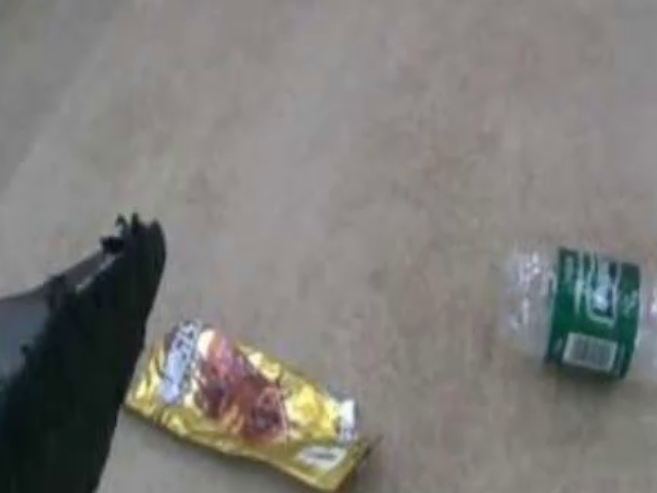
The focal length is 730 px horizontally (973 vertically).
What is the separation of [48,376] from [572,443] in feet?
1.380

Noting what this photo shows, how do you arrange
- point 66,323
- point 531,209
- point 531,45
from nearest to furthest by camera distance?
1. point 66,323
2. point 531,209
3. point 531,45

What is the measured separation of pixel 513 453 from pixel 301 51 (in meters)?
0.450

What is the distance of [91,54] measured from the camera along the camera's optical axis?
882 millimetres

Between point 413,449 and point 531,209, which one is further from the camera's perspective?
point 531,209

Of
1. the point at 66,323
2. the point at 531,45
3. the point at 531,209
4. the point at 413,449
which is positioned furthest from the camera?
the point at 531,45

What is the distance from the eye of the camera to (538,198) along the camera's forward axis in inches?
23.18

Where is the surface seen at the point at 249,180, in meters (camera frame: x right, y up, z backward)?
(-0.071, 0.046, -0.684)

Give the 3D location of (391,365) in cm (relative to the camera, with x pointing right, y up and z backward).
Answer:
(4.7, -6.5, -52.4)

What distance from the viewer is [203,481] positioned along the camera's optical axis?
1.646 ft

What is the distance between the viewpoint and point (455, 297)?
549 mm

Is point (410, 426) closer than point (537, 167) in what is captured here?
Yes

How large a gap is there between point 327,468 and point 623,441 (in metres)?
0.190

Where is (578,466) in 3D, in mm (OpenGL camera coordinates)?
(159, -105, -445)

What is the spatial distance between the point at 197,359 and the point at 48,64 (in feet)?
1.524

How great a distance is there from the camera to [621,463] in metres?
0.438

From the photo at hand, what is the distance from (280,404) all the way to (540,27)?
41.8cm

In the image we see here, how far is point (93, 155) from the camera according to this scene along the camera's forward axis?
75.7 centimetres

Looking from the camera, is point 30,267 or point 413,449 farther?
point 30,267

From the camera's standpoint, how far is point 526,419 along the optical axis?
473mm

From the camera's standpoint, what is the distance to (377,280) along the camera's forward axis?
0.574m

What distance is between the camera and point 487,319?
1.734 feet

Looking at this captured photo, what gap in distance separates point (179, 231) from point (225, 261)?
0.061 metres
